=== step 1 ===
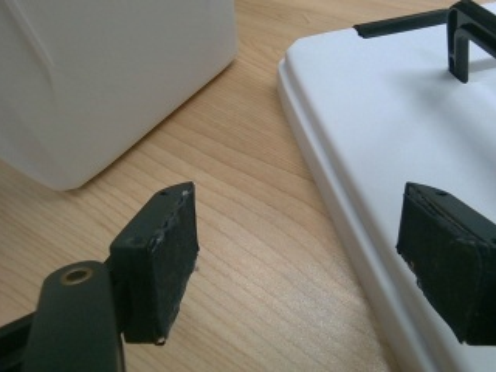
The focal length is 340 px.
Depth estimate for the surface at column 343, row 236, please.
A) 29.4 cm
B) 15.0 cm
B
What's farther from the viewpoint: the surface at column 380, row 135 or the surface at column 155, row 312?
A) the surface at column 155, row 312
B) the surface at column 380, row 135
B
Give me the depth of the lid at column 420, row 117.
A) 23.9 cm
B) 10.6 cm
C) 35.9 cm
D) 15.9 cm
D
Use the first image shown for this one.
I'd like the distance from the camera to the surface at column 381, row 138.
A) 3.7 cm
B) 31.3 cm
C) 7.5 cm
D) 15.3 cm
D
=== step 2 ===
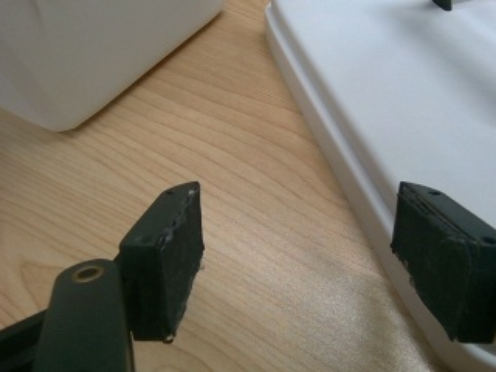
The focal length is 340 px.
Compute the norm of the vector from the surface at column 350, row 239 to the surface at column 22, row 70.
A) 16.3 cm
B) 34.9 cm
A
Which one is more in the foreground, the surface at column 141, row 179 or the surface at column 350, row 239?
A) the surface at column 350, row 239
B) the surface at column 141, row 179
A
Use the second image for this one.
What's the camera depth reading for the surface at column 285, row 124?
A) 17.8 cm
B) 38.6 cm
A
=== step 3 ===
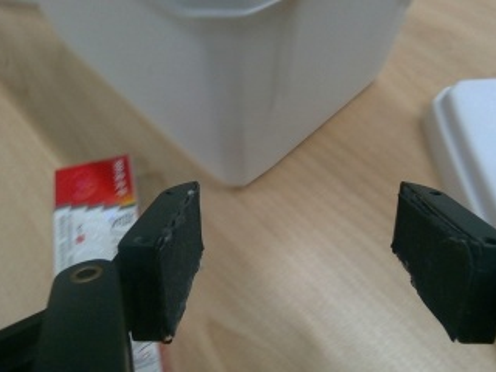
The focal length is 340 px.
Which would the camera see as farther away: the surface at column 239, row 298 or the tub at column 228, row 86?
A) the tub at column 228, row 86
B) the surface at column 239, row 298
B
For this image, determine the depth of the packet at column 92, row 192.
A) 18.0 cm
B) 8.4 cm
A
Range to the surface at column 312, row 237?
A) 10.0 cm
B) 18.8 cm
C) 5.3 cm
B
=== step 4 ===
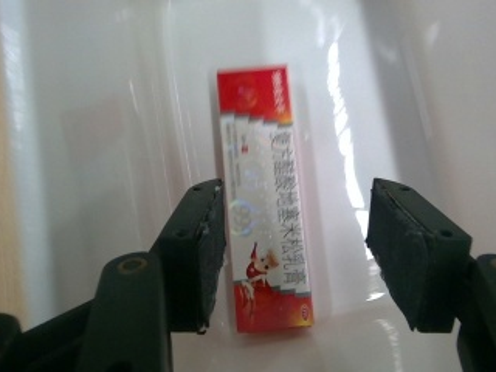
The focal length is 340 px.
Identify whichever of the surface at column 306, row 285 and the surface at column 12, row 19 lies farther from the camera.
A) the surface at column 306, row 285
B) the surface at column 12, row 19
B
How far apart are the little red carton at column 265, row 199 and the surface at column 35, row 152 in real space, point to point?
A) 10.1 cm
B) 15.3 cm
B
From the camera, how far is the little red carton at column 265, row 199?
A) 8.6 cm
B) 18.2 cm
B
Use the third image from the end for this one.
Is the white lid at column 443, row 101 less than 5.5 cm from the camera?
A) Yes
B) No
B
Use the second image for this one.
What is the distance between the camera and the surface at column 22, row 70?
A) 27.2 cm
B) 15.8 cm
B
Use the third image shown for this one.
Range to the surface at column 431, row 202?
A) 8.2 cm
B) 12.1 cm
A
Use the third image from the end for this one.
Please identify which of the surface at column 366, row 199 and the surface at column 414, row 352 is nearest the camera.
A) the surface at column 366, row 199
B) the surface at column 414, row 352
B
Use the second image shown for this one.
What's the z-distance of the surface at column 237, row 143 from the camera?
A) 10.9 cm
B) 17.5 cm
B
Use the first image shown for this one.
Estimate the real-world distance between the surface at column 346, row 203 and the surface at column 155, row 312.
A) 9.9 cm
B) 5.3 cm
A
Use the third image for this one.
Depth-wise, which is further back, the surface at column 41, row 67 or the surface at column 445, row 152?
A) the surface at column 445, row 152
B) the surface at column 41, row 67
B
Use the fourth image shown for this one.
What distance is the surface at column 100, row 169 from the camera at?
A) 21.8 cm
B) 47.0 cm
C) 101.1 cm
A
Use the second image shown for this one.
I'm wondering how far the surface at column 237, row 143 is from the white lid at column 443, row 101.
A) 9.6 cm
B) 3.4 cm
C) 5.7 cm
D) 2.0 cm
A
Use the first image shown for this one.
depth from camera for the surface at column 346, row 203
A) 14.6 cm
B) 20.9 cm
A
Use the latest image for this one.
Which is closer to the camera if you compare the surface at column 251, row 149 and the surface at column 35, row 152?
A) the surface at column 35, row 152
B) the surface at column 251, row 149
B
